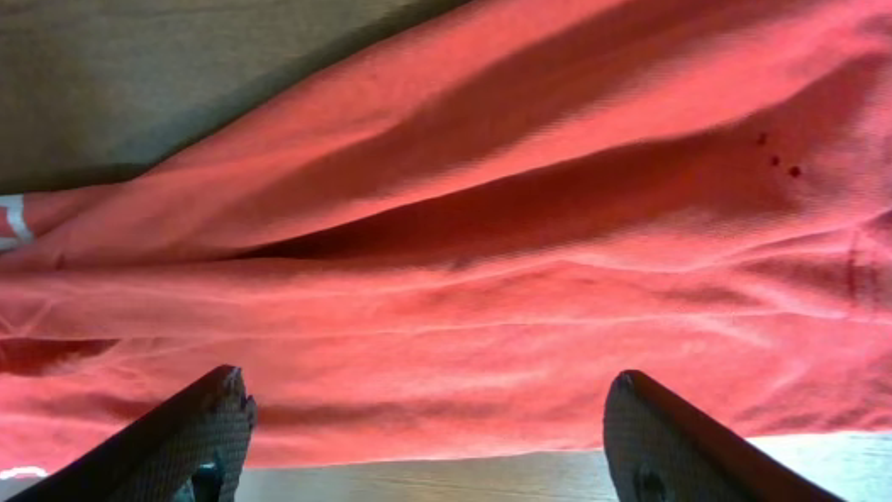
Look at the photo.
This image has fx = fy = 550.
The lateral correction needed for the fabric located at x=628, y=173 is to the right.
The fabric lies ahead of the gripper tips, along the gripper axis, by 96 millimeters.
